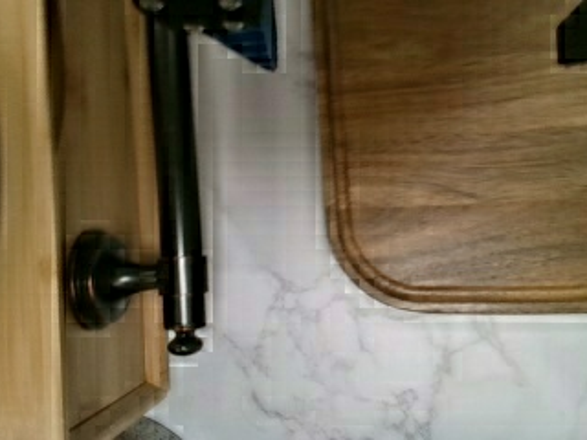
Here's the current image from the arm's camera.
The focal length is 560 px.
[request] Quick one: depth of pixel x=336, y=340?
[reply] around 35.8 cm
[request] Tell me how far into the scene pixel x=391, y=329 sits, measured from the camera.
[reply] around 35.3 cm
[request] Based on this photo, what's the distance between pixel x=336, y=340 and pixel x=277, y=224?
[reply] around 8.2 cm
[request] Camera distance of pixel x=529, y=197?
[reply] around 32.7 cm
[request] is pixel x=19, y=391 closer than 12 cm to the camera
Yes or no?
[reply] no
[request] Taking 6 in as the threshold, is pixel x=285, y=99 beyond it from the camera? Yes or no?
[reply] yes
